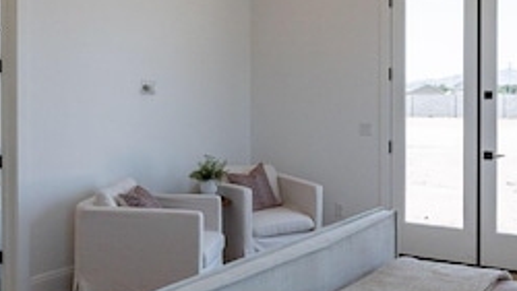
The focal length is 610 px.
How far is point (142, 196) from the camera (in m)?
3.914
